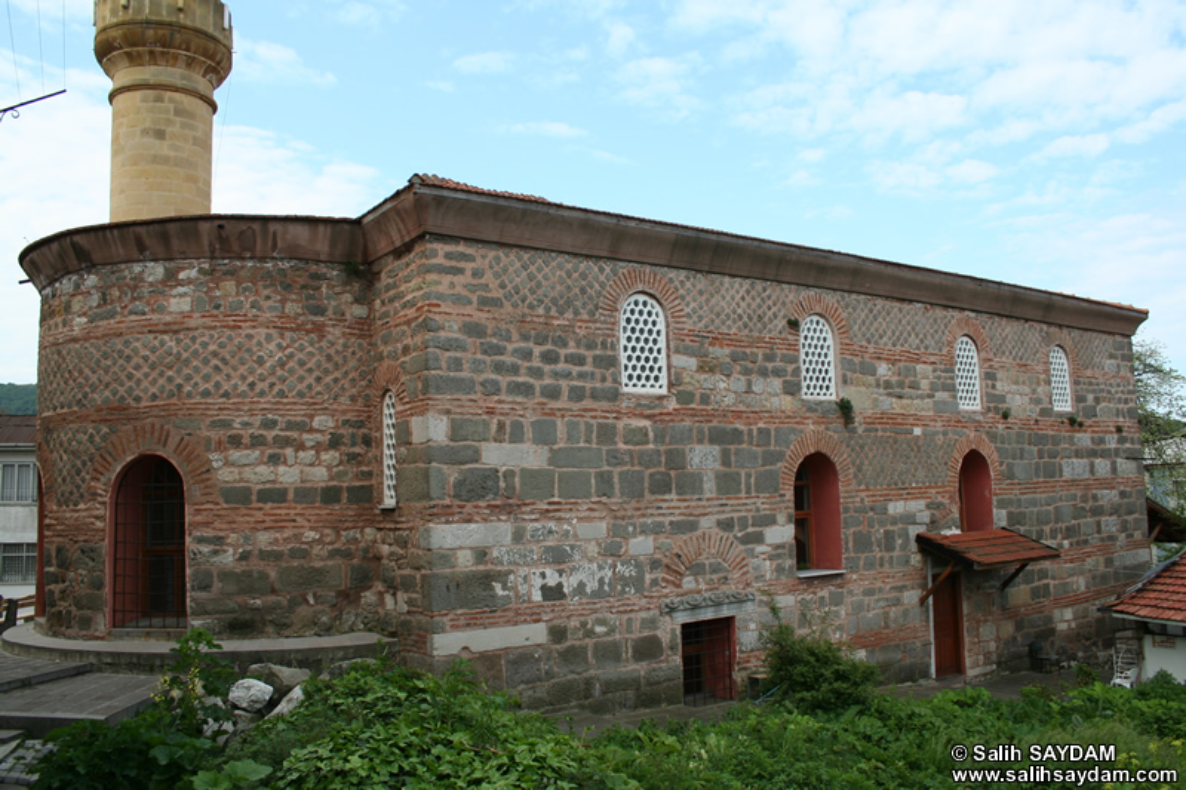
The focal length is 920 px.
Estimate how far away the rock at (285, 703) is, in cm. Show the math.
Edge pixels: (266, 718), (301, 685)
Real size ~ 39.0 cm
Size in the image = sqrt((301 - 266)**2 + (718 - 685)**2) = 48 px
Depth = focal length * real size / size in the image = 920 * 39.0 / 48 = 747.5 cm
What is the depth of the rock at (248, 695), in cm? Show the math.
Edge pixels: (232, 686), (267, 704)
Real size ~ 32.7 cm
Size in the image = sqrt((267 - 232)**2 + (704 - 686)**2) = 39 px
Depth = focal length * real size / size in the image = 920 * 32.7 / 39 = 771.4 cm
